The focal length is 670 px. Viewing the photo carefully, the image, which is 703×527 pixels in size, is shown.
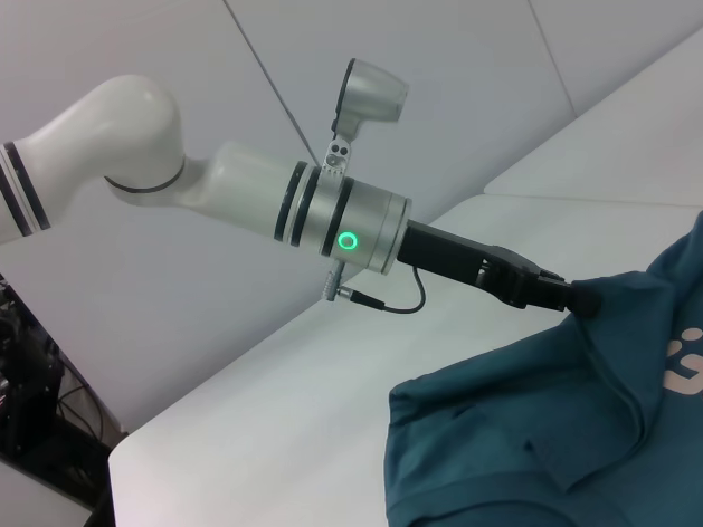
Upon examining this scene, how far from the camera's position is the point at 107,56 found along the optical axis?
2.498 ft

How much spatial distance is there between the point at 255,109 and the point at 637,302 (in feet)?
1.726

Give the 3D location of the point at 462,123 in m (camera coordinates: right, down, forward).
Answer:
(0.155, -0.197, 0.950)

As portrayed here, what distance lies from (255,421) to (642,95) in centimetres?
68.7

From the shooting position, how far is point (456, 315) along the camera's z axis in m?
0.664

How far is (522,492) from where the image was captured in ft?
1.351

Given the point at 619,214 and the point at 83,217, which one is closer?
the point at 619,214

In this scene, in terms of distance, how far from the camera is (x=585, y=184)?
780 millimetres

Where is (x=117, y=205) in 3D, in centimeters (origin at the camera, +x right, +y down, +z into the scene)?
(-27.2, -6.7, 79.8)

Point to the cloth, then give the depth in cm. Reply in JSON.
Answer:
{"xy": [552, 443], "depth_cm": 43.7}

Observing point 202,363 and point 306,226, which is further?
point 202,363

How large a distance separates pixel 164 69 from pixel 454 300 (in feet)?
1.391

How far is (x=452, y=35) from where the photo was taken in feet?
3.013

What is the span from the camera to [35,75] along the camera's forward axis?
738 mm

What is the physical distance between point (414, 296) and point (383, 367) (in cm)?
12.8

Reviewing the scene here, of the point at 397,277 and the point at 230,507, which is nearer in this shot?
the point at 230,507

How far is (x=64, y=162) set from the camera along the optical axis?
42.1 cm

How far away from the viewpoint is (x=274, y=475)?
0.582m
